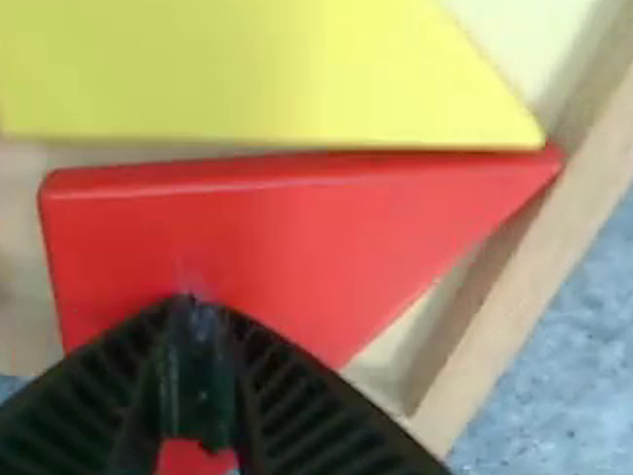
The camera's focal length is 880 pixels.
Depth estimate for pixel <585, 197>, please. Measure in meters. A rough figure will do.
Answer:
0.14
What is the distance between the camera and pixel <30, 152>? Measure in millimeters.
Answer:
128
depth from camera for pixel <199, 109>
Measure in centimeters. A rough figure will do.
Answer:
12
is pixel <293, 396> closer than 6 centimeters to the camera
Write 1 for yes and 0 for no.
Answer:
0
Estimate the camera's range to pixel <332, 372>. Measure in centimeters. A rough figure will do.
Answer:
11
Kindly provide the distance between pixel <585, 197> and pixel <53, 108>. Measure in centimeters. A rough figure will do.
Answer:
8
